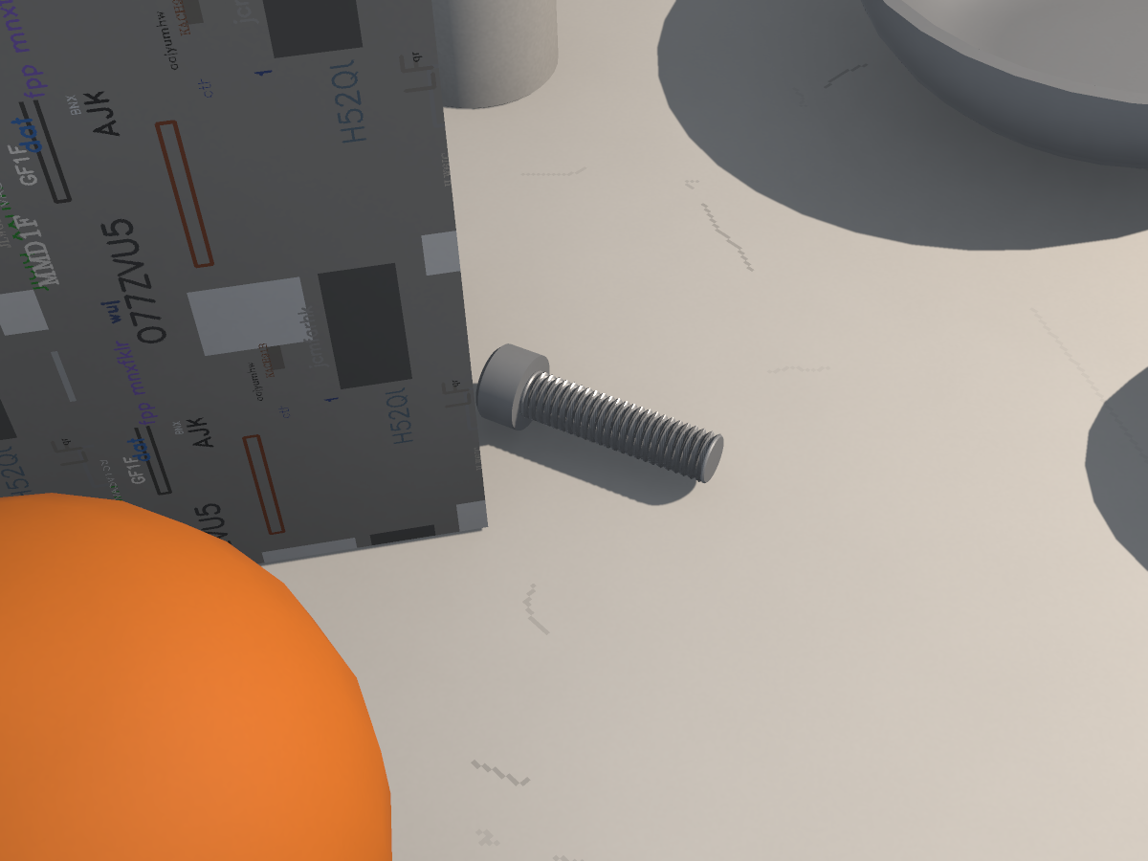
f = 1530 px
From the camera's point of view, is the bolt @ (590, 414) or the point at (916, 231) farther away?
the point at (916, 231)
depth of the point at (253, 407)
approx. 20.1 centimeters
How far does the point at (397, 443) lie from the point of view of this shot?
approx. 21.1 centimeters
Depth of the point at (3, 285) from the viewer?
approx. 17.9 centimeters
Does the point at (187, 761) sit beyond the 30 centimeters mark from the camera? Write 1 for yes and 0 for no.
0
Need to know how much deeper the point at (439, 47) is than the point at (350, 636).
approx. 7.4 centimeters
